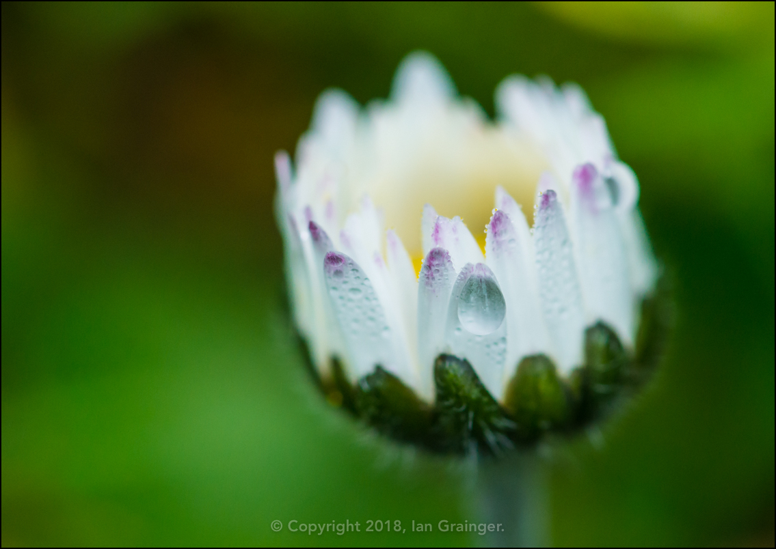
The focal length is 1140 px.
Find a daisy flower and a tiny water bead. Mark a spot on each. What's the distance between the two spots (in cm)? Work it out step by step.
Daisy flower: pixel (465, 261), depth ≈ 2.9 cm
Tiny water bead: pixel (481, 303), depth ≈ 2.8 cm
Gap in the image plane ≈ 0.1 cm
Depth gap = 2.9 - 2.8 = 0.1 cm
Distance = √(gap in the image plane² + depth gap²) = √(0.1² + 0.1²) = 0.1 cm
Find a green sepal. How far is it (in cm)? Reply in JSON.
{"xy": [467, 411], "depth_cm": 3.0}
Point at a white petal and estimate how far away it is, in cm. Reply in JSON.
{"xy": [558, 283], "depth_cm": 3.0}
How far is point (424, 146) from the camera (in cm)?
3.8
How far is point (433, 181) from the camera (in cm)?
3.8
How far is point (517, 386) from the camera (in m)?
0.030
